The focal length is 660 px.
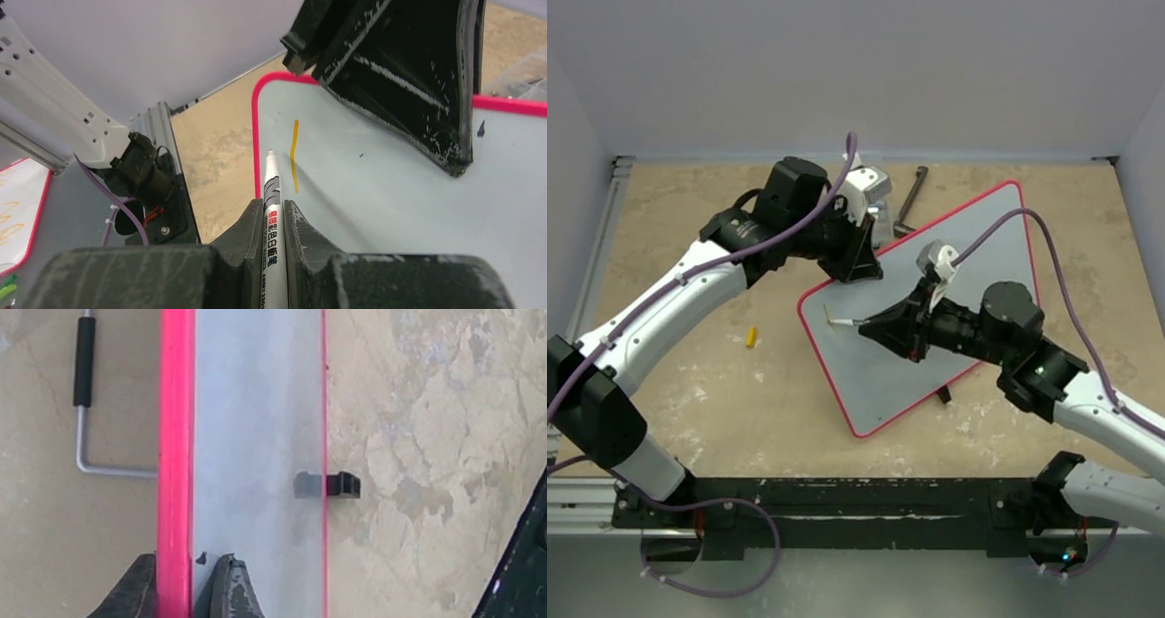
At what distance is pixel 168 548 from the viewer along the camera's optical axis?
0.11 metres

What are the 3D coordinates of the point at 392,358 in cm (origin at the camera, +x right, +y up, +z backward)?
(8.2, 7.3, -46.3)

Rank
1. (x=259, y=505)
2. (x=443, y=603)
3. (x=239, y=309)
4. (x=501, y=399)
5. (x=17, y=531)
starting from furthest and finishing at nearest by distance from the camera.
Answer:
1. (x=501, y=399)
2. (x=443, y=603)
3. (x=17, y=531)
4. (x=259, y=505)
5. (x=239, y=309)

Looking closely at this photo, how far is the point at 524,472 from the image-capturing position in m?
0.50

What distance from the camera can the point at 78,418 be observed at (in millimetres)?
372

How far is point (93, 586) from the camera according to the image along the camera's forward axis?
36.6cm

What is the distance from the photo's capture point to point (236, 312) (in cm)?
15.4

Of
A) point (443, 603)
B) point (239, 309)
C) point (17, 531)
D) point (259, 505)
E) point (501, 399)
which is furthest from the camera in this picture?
point (501, 399)

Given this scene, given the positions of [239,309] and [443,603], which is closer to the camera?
[239,309]

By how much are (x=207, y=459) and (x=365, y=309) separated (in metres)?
0.36

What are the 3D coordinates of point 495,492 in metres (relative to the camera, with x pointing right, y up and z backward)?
(0.159, -0.020, -0.487)

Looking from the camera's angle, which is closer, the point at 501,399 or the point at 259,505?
the point at 259,505

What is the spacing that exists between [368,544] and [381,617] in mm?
49

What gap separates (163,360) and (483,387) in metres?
0.41

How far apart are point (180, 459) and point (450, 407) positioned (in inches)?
15.38

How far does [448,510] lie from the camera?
468 mm

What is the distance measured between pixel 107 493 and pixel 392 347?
0.728 feet

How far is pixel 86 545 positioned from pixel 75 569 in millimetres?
15

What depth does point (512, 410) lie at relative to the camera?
1.643 feet

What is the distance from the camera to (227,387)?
146mm

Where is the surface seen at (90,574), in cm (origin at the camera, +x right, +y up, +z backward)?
(-10.4, -6.3, -36.6)

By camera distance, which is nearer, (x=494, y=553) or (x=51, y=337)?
(x=51, y=337)

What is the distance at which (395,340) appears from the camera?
0.47 metres
